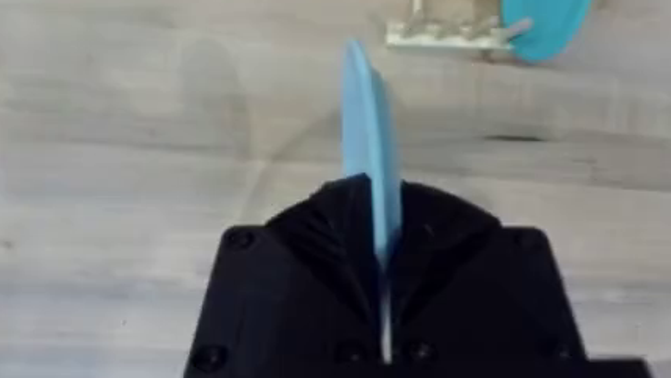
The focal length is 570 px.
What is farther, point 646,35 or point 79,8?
point 646,35

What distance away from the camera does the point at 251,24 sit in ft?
1.408

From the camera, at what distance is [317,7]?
1.415ft

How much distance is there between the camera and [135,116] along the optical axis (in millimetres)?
429

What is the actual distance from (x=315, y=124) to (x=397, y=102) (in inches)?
2.58

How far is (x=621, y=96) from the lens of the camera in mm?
454

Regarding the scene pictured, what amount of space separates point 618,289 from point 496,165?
0.485ft

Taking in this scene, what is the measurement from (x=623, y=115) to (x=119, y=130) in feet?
1.296

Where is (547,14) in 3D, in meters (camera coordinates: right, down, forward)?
(0.144, -0.118, 0.373)

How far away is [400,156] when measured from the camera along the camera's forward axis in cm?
44.4

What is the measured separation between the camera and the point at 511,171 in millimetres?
452

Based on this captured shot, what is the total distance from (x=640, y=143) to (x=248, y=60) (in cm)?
32.5

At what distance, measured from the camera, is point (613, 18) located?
1.471ft

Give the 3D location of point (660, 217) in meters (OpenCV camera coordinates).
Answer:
(0.272, 0.024, 0.464)

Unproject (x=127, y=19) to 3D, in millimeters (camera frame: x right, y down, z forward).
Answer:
(-151, -124, 423)

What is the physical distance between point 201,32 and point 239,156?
0.096 m

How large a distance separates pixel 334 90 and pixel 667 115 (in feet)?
0.914

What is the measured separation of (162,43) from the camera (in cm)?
42.6

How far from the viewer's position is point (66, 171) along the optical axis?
16.87 inches
